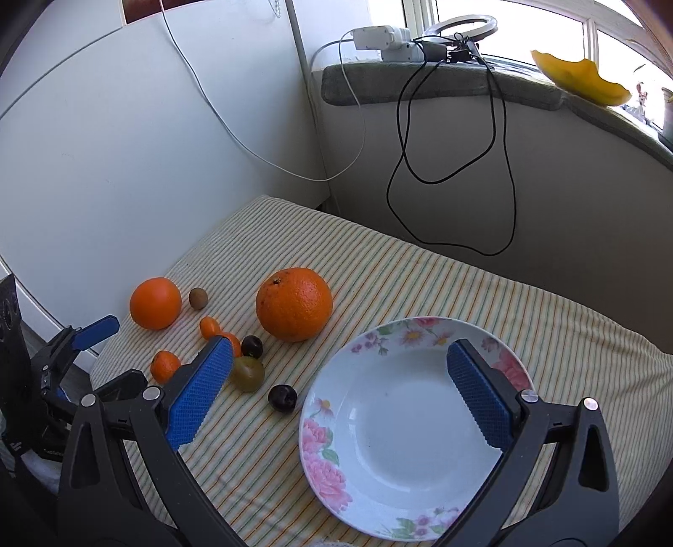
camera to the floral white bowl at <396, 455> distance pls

Approx. 15.3 cm

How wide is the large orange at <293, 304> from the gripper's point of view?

Approx. 7.0 cm

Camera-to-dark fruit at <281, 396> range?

Approx. 19.0 cm

